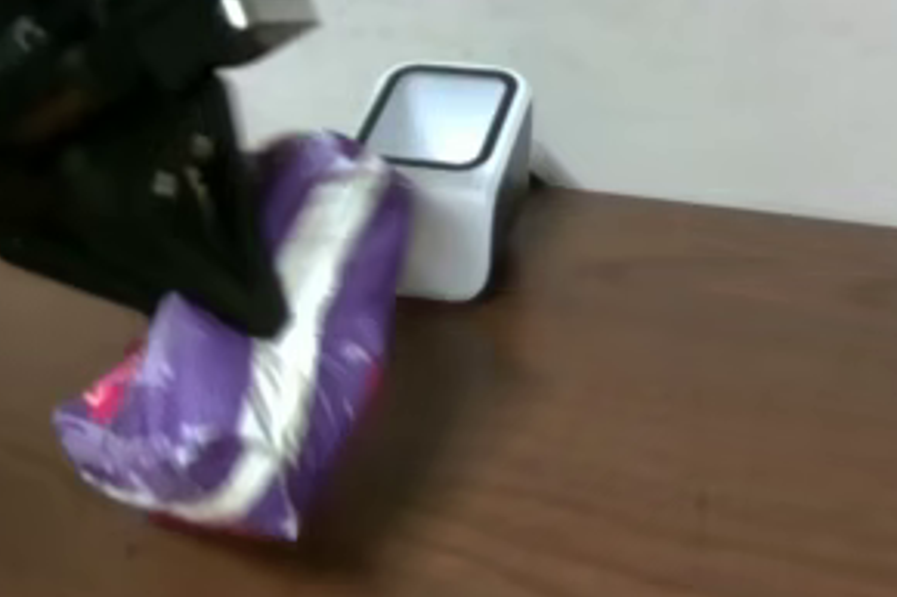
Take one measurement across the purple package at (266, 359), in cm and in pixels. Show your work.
Actual span ~ 13.6 cm
Opposite edges: (147, 509), (404, 187)
Apparent span = sqrt((404 - 147)**2 + (509 - 187)**2) = 412 px
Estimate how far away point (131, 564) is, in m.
0.344
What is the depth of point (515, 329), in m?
0.481
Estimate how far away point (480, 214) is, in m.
0.472
